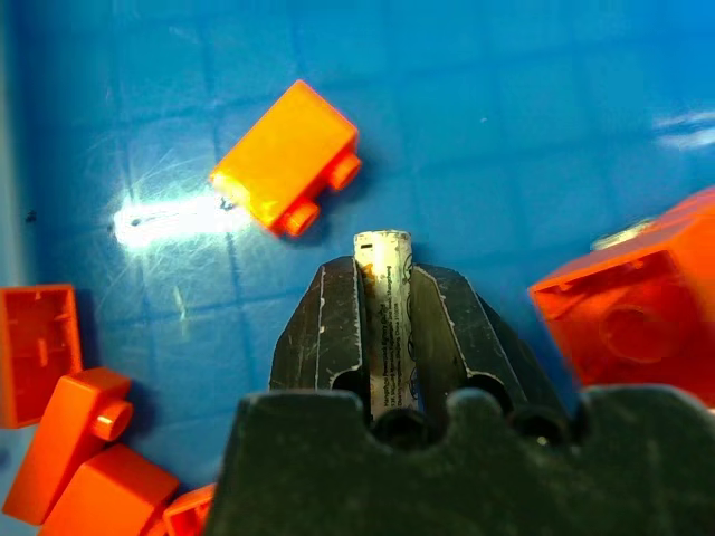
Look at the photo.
(1) Distance from the spot at (316, 80) to the slim silver-grey cylindrical battery seen at (387, 318), in centimetres?
Solution: 6.7 centimetres.
(2) Guess how far the spot at (534, 228) is from the lens. [centimetres]
Solution: 11.4 centimetres.
(3) farther from camera: the spot at (18, 382) or the spot at (316, 80)?
Solution: The spot at (316, 80).
(4) So how far away from us is the slim silver-grey cylindrical battery seen at (387, 318) in this picture, in centimetres?
Solution: 10.9 centimetres.
(5) what depth is the spot at (391, 389) at
[centimetres]
Solution: 10.6 centimetres.
(6) Find the distance between the spot at (324, 239) and the camera. [centimetres]
Solution: 11.1 centimetres.
(7) Find the depth of the spot at (535, 141). [centimetres]
Solution: 11.8 centimetres.
